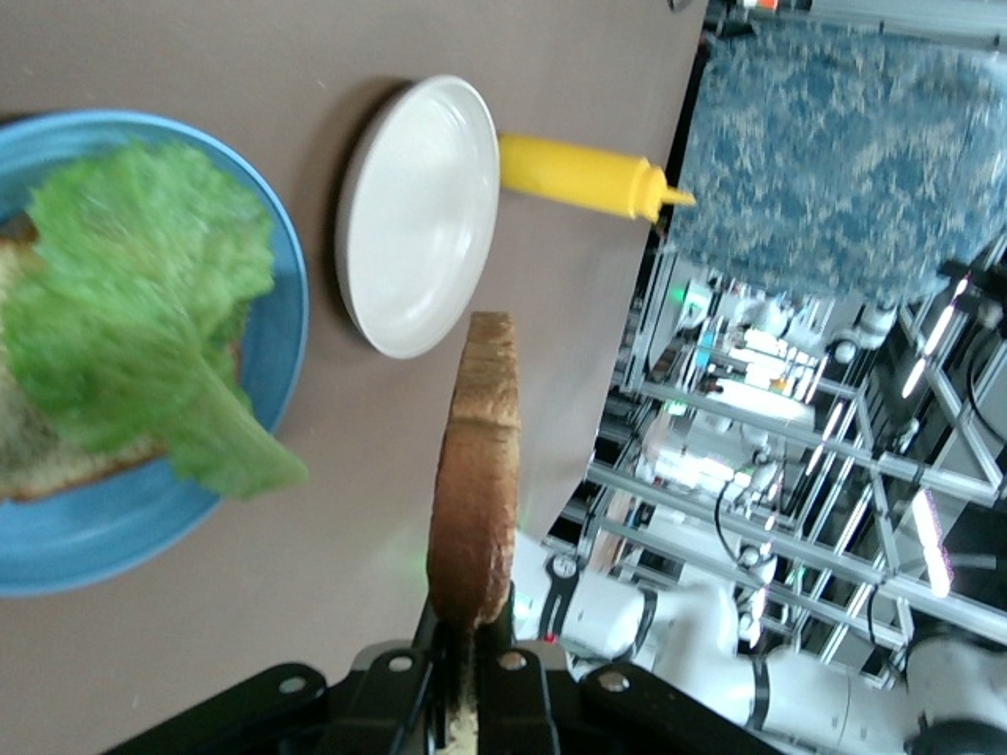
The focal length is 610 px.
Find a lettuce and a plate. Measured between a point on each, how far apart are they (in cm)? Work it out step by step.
Lettuce: pixel (123, 326), depth ≈ 23.0 cm
Plate: pixel (420, 189), depth ≈ 45.3 cm
Offset in the image plane ≈ 14.7 cm
Depth offset = 45.3 - 23.0 = 22.3 cm
Distance = √(offset in the image plane² + depth offset²) = √(14.7² + 22.3²) = 26.7 cm
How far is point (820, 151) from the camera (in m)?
1.349
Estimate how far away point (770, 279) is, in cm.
150.7
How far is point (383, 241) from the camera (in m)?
0.432
